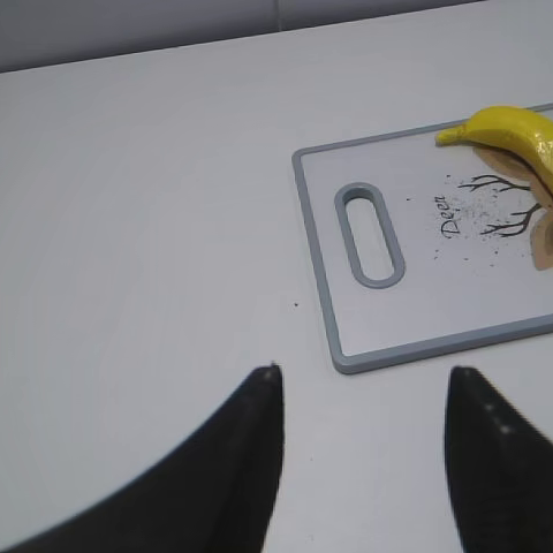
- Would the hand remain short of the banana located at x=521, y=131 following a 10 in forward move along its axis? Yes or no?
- yes
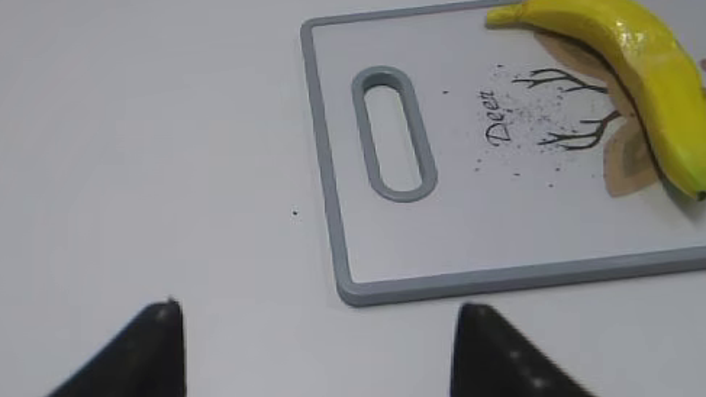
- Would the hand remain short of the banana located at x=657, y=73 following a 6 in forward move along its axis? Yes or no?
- yes
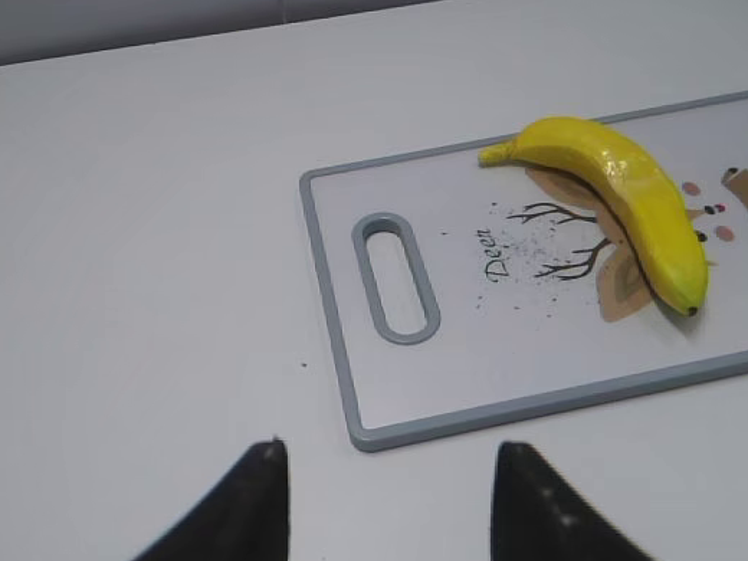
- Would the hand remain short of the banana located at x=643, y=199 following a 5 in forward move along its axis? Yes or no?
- yes
